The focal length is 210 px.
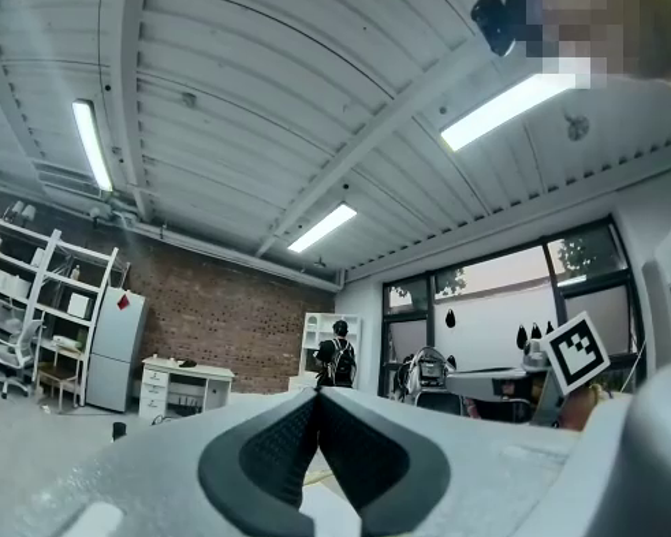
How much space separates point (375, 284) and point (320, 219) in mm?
2054

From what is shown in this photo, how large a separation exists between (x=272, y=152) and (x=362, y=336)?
10.557 ft

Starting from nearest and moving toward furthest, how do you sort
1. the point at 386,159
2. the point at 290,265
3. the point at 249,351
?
1. the point at 386,159
2. the point at 249,351
3. the point at 290,265

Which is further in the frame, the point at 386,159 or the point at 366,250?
the point at 366,250

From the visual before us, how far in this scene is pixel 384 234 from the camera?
3.05m

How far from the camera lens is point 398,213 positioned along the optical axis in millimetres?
2597

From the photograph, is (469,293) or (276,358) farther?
(276,358)

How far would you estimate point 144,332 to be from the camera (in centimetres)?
227.8

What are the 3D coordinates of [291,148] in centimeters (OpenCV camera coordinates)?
(-39.5, -114.2, 180.1)

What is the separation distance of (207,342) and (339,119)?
3.45 metres

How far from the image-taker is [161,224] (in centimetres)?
285.8

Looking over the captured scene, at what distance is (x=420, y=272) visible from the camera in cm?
343.9

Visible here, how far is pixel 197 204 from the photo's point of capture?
251.8 centimetres

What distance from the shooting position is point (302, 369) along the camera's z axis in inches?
138.58

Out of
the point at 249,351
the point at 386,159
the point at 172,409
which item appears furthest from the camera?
the point at 249,351

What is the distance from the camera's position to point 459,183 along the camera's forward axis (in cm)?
201.9

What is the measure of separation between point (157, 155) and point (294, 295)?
3.20m

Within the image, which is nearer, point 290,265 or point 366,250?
point 366,250

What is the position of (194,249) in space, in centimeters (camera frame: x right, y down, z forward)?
(-219.7, -33.7, 284.8)

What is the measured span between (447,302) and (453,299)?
93 millimetres

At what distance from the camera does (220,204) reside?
99.84 inches

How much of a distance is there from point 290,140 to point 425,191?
59.89 inches

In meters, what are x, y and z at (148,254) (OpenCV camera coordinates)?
(-2.963, -0.281, 2.580)
